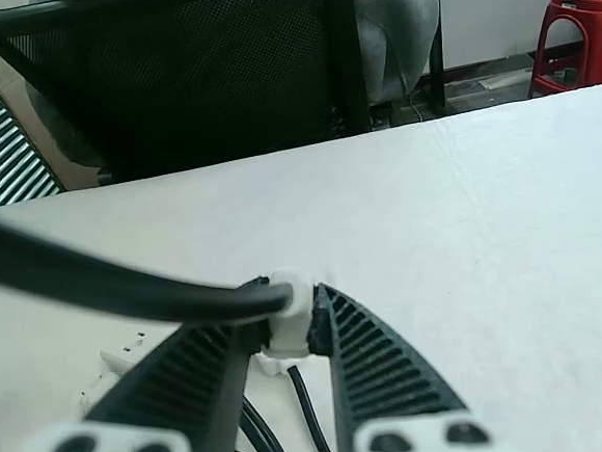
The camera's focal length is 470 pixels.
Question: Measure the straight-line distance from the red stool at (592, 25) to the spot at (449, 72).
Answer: 712 millimetres

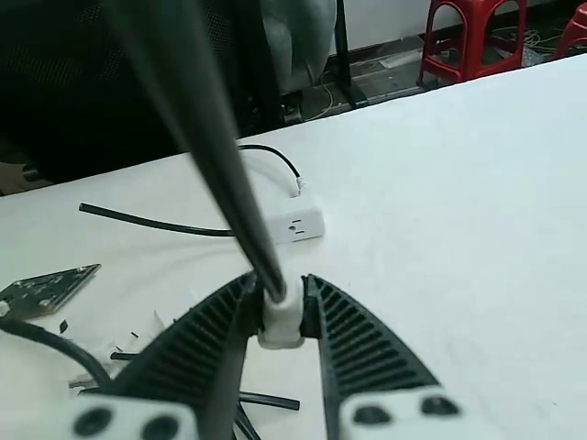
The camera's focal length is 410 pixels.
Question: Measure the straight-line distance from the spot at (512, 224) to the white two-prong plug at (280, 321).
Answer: 230 millimetres

